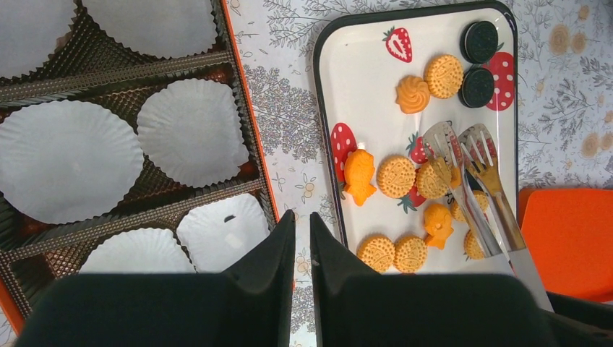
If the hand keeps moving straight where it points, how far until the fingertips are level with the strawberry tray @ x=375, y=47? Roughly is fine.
23 cm forward.
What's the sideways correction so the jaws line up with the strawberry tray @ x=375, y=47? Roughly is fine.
From here, 7 cm to the right.
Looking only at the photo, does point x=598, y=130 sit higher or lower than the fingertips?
Point x=598, y=130 is higher in the photo.
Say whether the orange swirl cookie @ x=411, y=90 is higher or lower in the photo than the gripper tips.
The orange swirl cookie @ x=411, y=90 is higher in the photo.
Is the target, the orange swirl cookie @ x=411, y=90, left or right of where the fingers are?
It's right for the orange swirl cookie @ x=411, y=90.
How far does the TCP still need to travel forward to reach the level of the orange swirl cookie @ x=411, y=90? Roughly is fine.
Approx. 21 cm.
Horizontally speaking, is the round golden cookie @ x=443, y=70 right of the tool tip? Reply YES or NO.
YES
